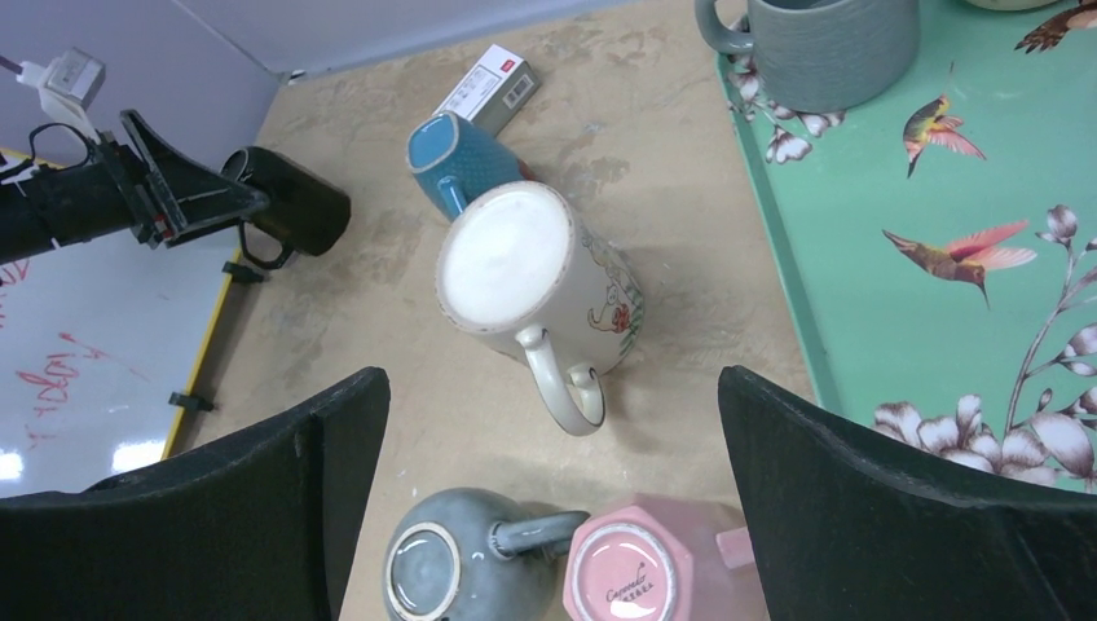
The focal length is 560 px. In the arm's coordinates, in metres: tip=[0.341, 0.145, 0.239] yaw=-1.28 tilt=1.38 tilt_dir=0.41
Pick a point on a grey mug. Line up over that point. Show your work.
Grey mug: pixel (832, 48)
Where the gripper would land: (743, 491)
Error right in the image ≈ 0.101 m
Error up in the image ≈ 0.238 m
Image right, in the arm's axes = (cos(yaw), sin(yaw)) = (cos(-1.28), sin(-1.28)) = (0.287, -0.958)
Image up, in the arm's axes = (-sin(yaw), cos(yaw)) = (0.958, 0.287)
Move = error right · image right + error up · image up = 0.101 · (0.287, -0.958) + 0.238 · (0.958, 0.287) = (0.257, -0.028) m
Target = tip + move = (0.341, 0.145) + (0.257, -0.028) = (0.598, 0.117) m
Length of the move = √(0.257² + (-0.028)²) = 0.259 m
Lined up to begin with (within 0.02 m)? 0.259 ≥ 0.02, so no
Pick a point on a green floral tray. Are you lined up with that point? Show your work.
Green floral tray: pixel (926, 188)
Where the gripper would land: (743, 491)
Error right in the image ≈ 0.133 m
Error up in the image ≈ 0.164 m
Image right, in the arm's axes = (cos(yaw), sin(yaw)) = (cos(-1.28), sin(-1.28)) = (0.287, -0.958)
Image up, in the arm's axes = (-sin(yaw), cos(yaw)) = (0.958, 0.287)
Move = error right · image right + error up · image up = 0.133 · (0.287, -0.958) + 0.164 · (0.958, 0.287) = (0.195, -0.080) m
Target = tip + move = (0.341, 0.145) + (0.195, -0.080) = (0.536, 0.065) m
Length of the move = √(0.195² + (-0.080)²) = 0.211 m
Lined up (within 0.02 m)? 0.211 ≥ 0.02, so no
